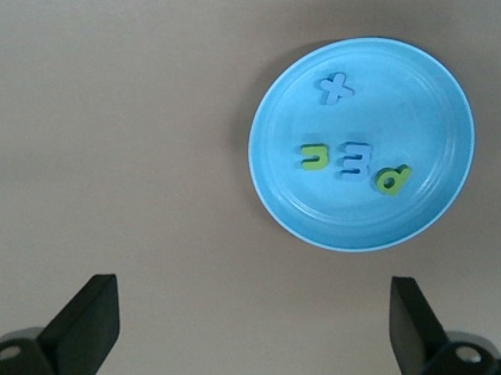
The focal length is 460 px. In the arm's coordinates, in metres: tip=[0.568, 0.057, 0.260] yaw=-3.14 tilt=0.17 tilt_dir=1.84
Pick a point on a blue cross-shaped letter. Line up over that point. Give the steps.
Blue cross-shaped letter: at (335, 91)
Going straight down, the gripper lands at: (257, 129)
Error right in the picture ≈ 0.070 m
Error up in the picture ≈ 0.030 m
Picture right, in the arm's axes = (cos(yaw), sin(yaw)) = (cos(-3.14), sin(-3.14)) = (-1.000, -0.002)
Picture up, in the arm's axes = (-sin(yaw), cos(yaw)) = (0.002, -1.000)
Move = error right * picture right + error up * picture up = 0.070 * (-1.000, -0.002) + 0.030 * (0.002, -1.000) = (-0.070, -0.030) m
Goal = tip + move = (0.568, 0.057) + (-0.070, -0.030) = (0.498, 0.027) m
Length of the move = sqrt((-0.070)^2 + (-0.030)^2) = 0.076 m
Lined up already (within 0.02 m)? 0.076 >= 0.02, so no
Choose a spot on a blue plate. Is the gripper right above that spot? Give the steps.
Blue plate: at (363, 135)
Going straight down, the gripper lands at: (257, 129)
Error right in the picture ≈ 0.097 m
Error up in the picture ≈ -0.013 m
Picture right, in the arm's axes = (cos(yaw), sin(yaw)) = (cos(-3.14), sin(-3.14)) = (-1.000, -0.002)
Picture up, in the arm's axes = (-sin(yaw), cos(yaw)) = (0.002, -1.000)
Move = error right * picture right + error up * picture up = 0.097 * (-1.000, -0.002) + (-0.013) * (0.002, -1.000) = (-0.097, 0.013) m
Goal = tip + move = (0.568, 0.057) + (-0.097, 0.013) = (0.471, 0.070) m
Length of the move = sqrt((-0.097)^2 + 0.013^2) = 0.098 m
Lined up (within 0.02 m)? 0.098 >= 0.02, so no
